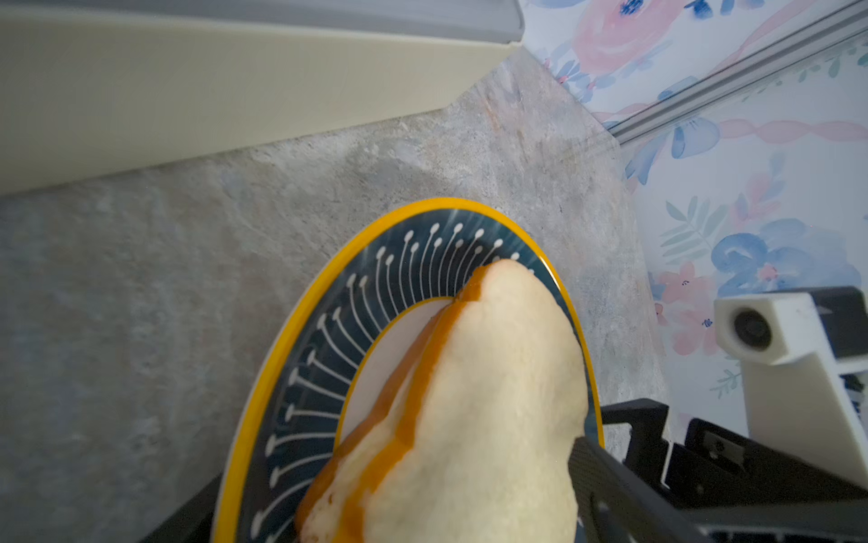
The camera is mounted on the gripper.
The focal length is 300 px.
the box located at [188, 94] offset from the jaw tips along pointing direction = 1.9 cm
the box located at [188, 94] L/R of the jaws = left
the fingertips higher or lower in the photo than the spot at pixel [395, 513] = higher
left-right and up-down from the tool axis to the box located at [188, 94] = left by 5.6 cm, up by 9.2 cm
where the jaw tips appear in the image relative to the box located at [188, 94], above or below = below
